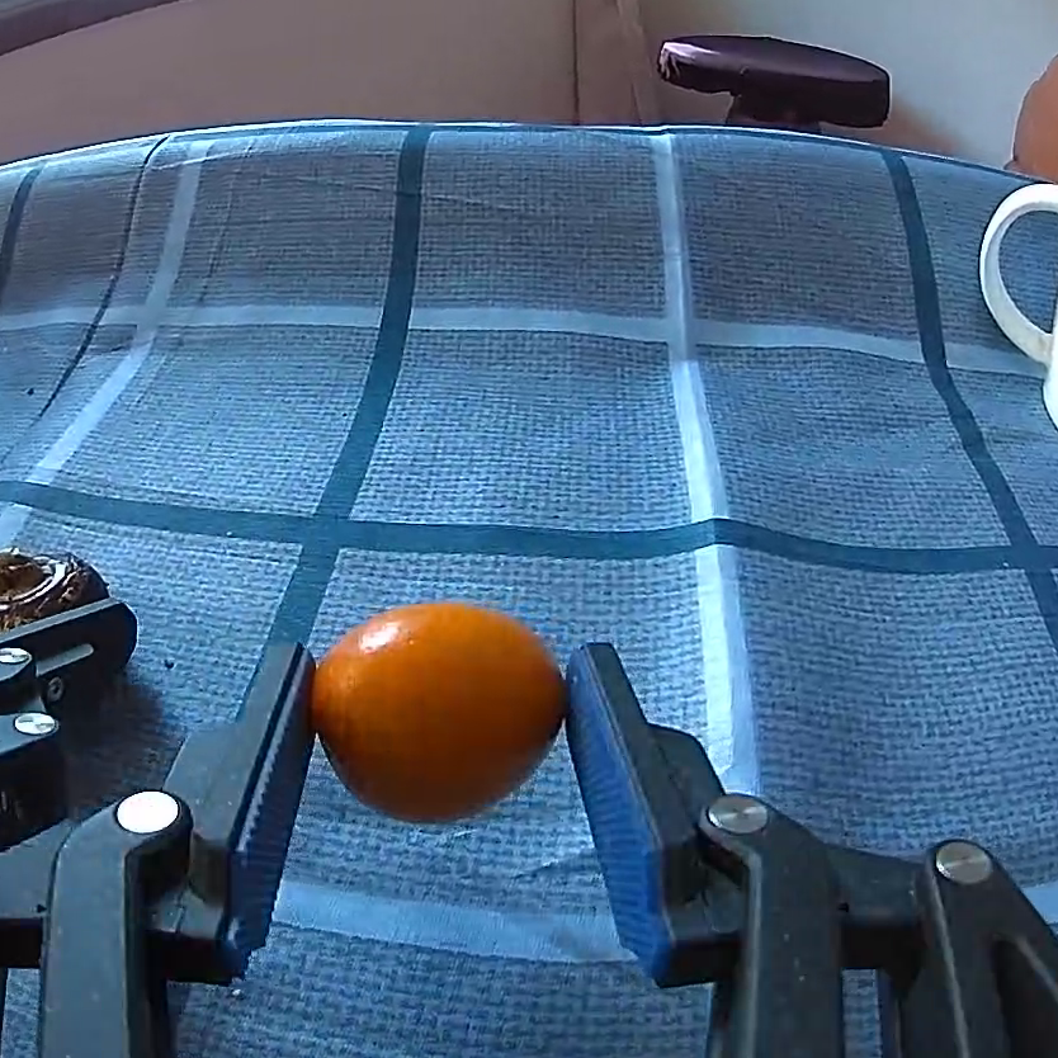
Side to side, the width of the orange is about 36 millimeters.
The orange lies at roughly 104 millimeters from the camera.
